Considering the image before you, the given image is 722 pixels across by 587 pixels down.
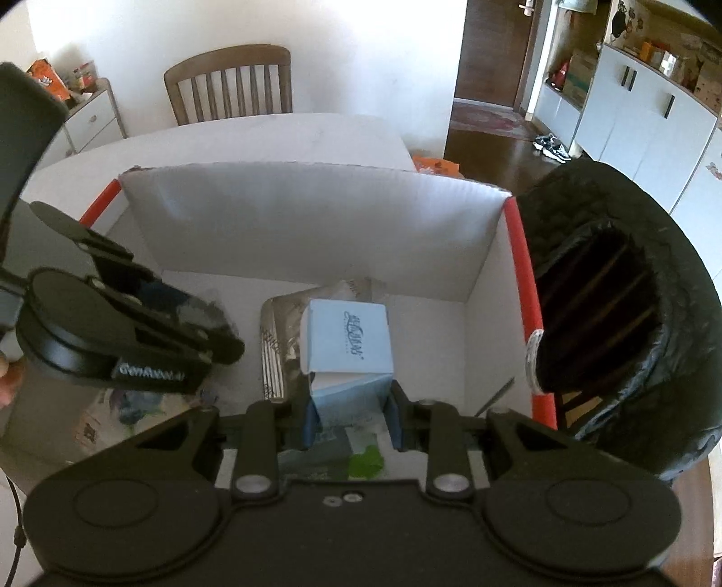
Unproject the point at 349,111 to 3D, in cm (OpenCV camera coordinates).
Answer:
(-1.6, -70.9, 106.2)

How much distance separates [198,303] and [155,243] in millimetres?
99

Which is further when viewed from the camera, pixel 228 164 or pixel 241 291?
pixel 241 291

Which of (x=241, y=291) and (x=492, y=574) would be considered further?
(x=241, y=291)

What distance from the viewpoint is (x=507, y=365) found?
0.15 metres

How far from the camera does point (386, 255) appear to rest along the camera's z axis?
0.766ft

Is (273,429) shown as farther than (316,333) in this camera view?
No

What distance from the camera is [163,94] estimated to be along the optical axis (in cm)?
91.4

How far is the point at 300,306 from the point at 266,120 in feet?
1.32

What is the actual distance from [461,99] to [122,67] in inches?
99.74

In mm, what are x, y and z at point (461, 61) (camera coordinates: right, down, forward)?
(863, -1987, 2057)

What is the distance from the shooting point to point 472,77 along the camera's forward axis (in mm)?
2172

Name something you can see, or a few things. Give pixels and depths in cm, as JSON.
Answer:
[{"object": "blue carton", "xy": [347, 356], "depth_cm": 10.7}]

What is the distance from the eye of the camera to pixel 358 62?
2.962ft

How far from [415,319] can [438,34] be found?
1085 mm

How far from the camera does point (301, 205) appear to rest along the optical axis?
0.684ft

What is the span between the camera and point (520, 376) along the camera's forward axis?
0.432ft

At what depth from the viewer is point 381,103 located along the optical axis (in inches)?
40.64
